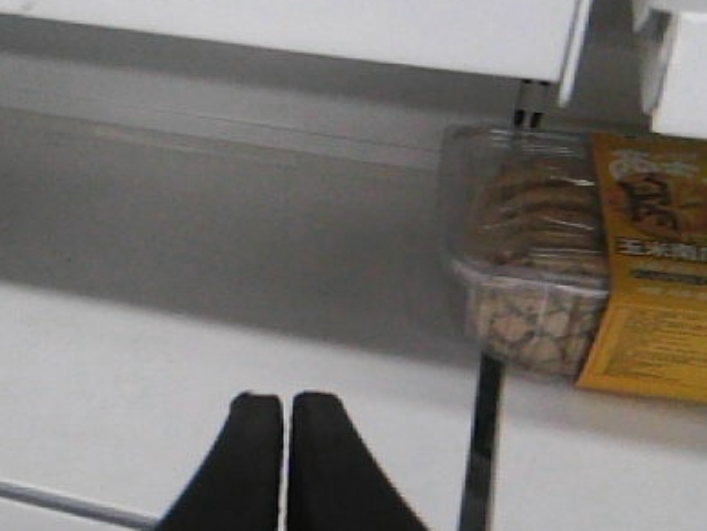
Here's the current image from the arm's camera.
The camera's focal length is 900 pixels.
Give me the depth of the spot at pixel column 224, row 15.
A. 73 cm B. 43 cm C. 25 cm
-> C
What distance is there between the spot at pixel column 151, row 208 and the spot at pixel column 517, row 37?
A. 79 cm B. 44 cm
-> B
At what distance from the camera does the spot at pixel column 693, row 424 appear?
A. 32 cm B. 13 cm C. 50 cm D. 21 cm
-> C
depth of the spot at pixel column 151, row 208
A. 238 cm B. 123 cm C. 63 cm
-> C
what is distance of the spot at pixel column 613, row 399 to the camera
A. 51 cm B. 33 cm
-> A
What margin of depth does the spot at pixel column 651, row 297 have over the spot at pixel column 517, row 37?
A. 14 cm B. 21 cm
-> B
I'm wondering how far the spot at pixel column 237, row 466 is from the spot at pixel column 651, row 297.
A. 39 cm B. 22 cm C. 12 cm D. 69 cm
-> A
How far is the spot at pixel column 237, row 466 from where the picture was taken?
A. 17 cm B. 31 cm C. 9 cm D. 5 cm
-> C
